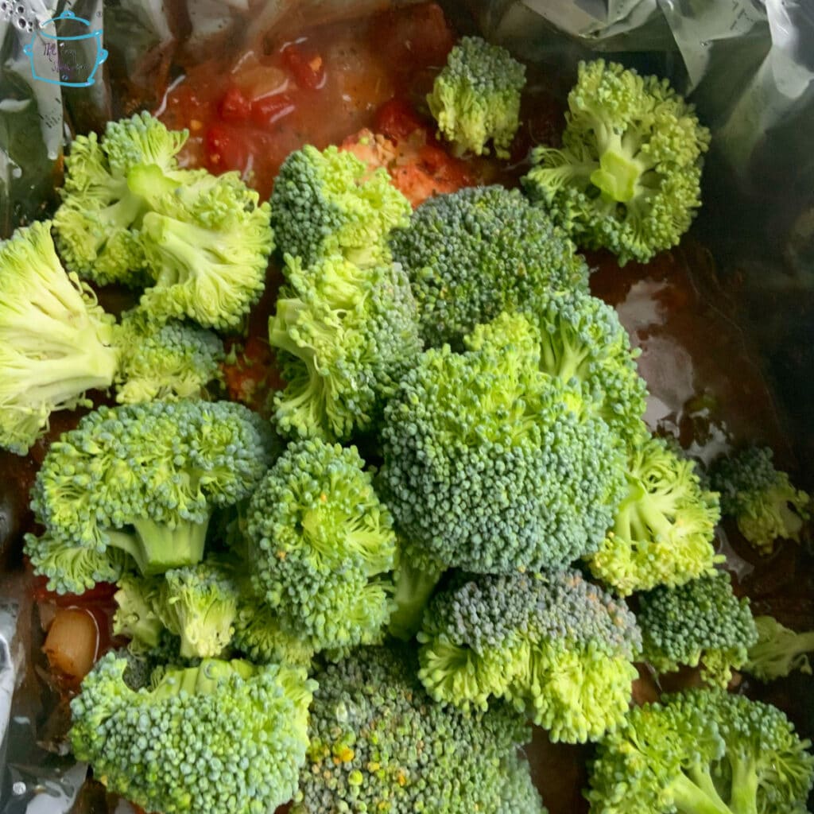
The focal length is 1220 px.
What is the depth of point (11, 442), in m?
0.282
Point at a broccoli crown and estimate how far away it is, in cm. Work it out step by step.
Location: (498, 456)
Edge pixels: (419, 359), (575, 556)
Span in pixels = √((575 − 419)² + (556 − 359)²) = 251 px
Actual span ≈ 5.7 cm
Distance from the camera = focal length × actual span ÷ span in pixels = 1220 × 5.7 ÷ 251 = 27.7 cm
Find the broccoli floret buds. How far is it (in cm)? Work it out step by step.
Location: (478, 97)
Edge pixels: (476, 155), (480, 38)
Span in pixels = √((480 − 476)² + (155 − 38)²) = 117 px
Actual span ≈ 3.1 cm
Distance from the camera = focal length × actual span ÷ span in pixels = 1220 × 3.1 ÷ 117 = 32.3 cm
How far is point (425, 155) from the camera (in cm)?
33.0
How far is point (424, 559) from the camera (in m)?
0.286
